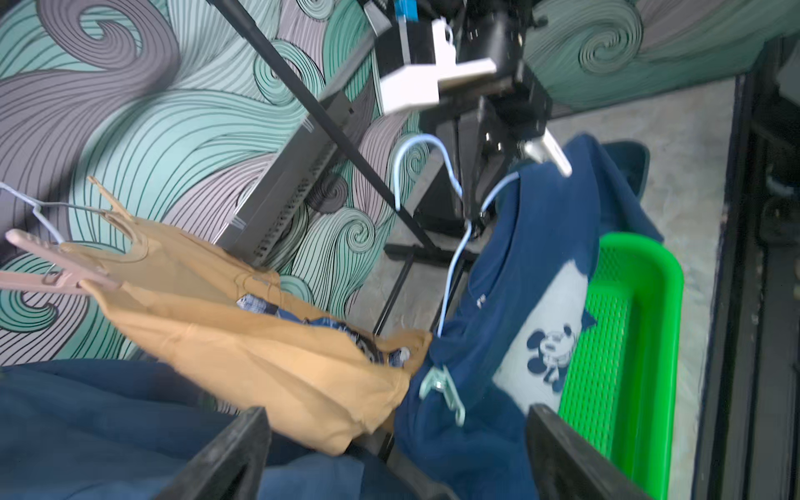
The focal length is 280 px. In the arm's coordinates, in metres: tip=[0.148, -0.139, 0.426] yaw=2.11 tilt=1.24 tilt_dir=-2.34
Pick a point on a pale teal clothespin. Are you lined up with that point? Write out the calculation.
Pale teal clothespin: at (451, 397)
Where the gripper would land if lowered vertically: (592, 476)
Offset right in the image ≈ -0.064 m
Offset up in the image ≈ 0.049 m
Image right, in the arm's axes = (cos(yaw), sin(yaw)) = (cos(2.11), sin(2.11)) = (-0.513, 0.858)
Image up, in the arm's axes = (-sin(yaw), cos(yaw)) = (-0.858, -0.513)
Move = offset right · image right + offset up · image up = -0.064 · (-0.513, 0.858) + 0.049 · (-0.858, -0.513) = (-0.009, -0.080) m
Target = tip + move = (0.148, -0.139) + (-0.009, -0.080) = (0.139, -0.219) m
Distance to move = √((-0.009)² + (-0.080)²) = 0.081 m
Lined up (within 0.02 m)? 0.081 ≥ 0.02, so no
